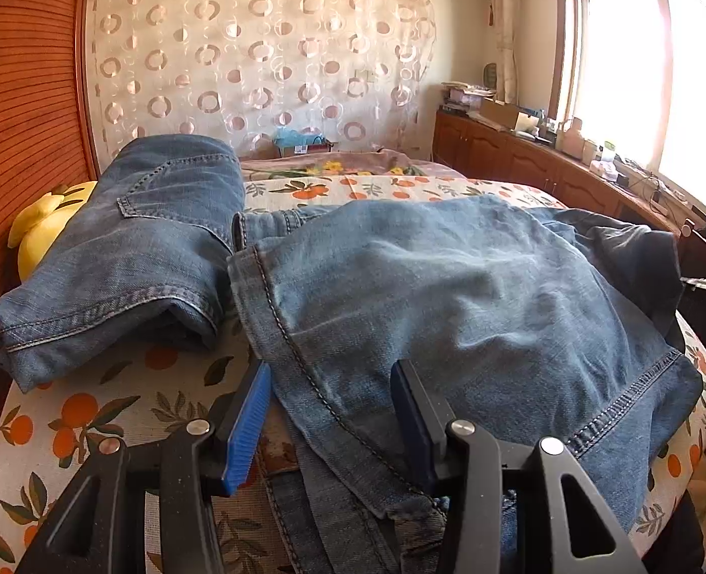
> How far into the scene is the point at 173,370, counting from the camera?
5.6 in
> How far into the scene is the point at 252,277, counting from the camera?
5.7 in
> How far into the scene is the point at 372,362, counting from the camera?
4.7 in
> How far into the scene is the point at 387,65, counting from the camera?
65.7 in
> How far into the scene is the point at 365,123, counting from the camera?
74.3 in
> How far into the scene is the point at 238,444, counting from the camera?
2.7 in
